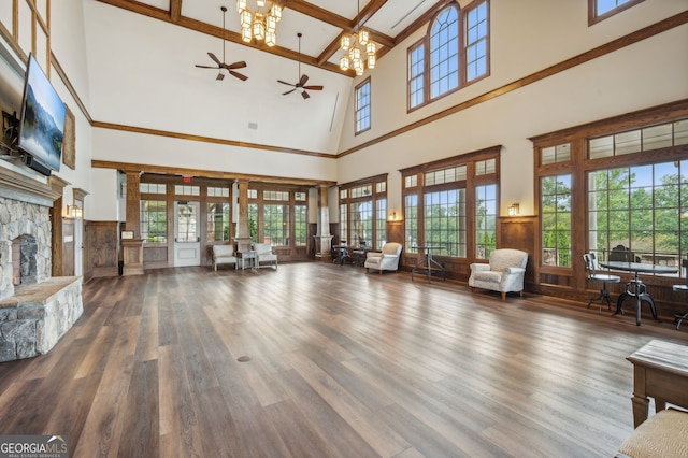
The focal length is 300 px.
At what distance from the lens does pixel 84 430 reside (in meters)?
1.87

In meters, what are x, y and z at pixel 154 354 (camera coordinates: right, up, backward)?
(-1.91, -1.26, -3.05)

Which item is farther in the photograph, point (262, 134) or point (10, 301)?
point (262, 134)

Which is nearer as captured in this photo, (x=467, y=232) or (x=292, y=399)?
(x=292, y=399)

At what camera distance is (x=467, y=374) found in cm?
258

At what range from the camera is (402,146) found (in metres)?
8.74

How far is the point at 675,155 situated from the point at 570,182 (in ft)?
4.14

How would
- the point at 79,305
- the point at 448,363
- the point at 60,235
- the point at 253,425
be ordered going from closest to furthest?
1. the point at 253,425
2. the point at 448,363
3. the point at 79,305
4. the point at 60,235

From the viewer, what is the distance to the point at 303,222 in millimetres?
12547

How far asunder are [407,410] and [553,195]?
5.07 metres

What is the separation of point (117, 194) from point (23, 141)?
6226 mm

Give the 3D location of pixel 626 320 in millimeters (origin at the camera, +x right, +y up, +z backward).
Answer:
(3779, -1231, -4062)

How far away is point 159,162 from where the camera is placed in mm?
8922

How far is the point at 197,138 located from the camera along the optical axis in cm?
945

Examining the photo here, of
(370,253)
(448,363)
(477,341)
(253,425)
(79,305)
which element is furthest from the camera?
(370,253)

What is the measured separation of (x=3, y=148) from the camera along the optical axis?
119 inches

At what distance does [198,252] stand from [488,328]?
376 inches

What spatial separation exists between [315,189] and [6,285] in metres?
10.0

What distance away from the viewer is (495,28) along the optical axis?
20.3ft

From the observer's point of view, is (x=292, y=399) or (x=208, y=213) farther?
(x=208, y=213)

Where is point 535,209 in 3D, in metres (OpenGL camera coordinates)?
(3.56, 0.37, -5.62)

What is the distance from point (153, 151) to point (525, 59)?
9.55 metres

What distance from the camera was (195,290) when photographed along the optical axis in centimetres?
620
